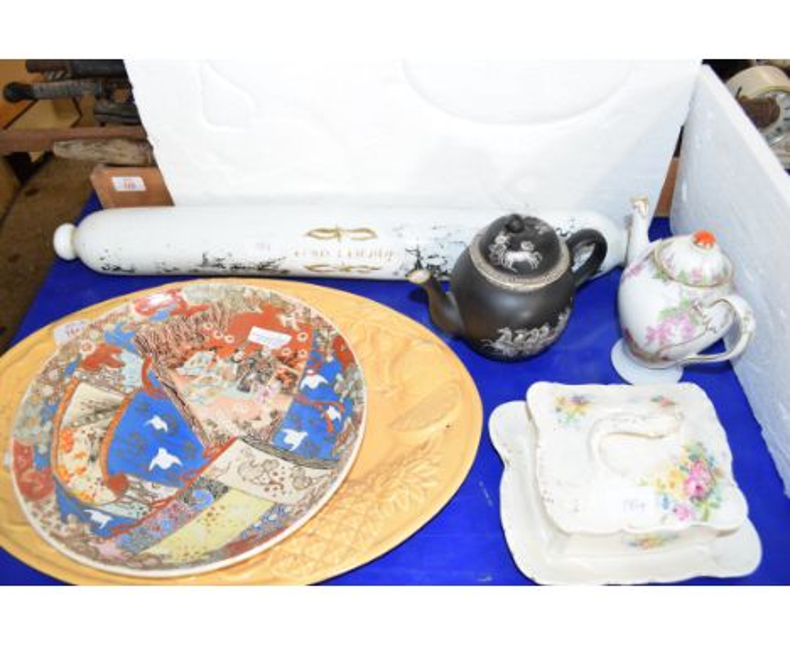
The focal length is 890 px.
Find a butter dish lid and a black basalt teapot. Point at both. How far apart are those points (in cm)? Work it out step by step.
Butter dish lid: pixel (632, 458), depth ≈ 73.6 cm
Black basalt teapot: pixel (514, 286), depth ≈ 81.8 cm
Offset across the image ≈ 17.0 cm
Depth offset = 81.8 - 73.6 = 8.2 cm
Total distance = √(offset across the image² + depth offset²) = √(17.0² + 8.2²) = 18.9 cm
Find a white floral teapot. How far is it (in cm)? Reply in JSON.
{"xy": [676, 304], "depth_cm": 81.0}
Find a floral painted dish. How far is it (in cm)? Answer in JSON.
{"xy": [188, 431], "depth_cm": 87.4}
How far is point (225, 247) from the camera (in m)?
0.970
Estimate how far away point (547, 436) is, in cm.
76.2
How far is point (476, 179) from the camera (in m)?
0.989
